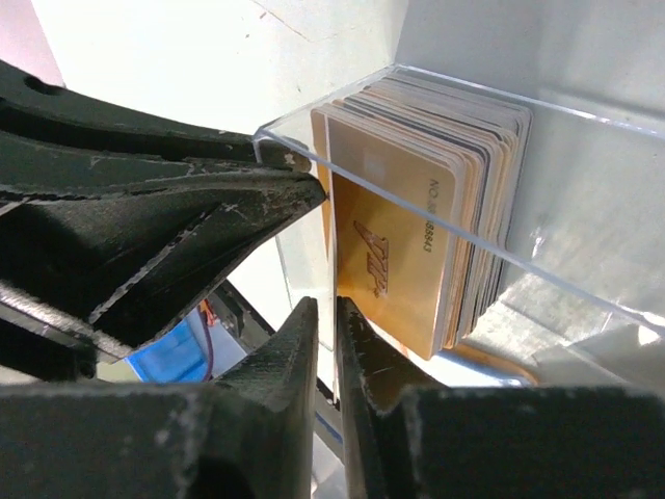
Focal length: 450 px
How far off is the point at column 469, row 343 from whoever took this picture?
216 millimeters

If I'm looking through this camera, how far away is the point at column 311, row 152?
145 millimeters

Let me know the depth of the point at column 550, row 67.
121 millimeters

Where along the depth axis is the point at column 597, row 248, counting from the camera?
139 millimeters

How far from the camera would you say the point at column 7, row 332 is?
114 millimeters

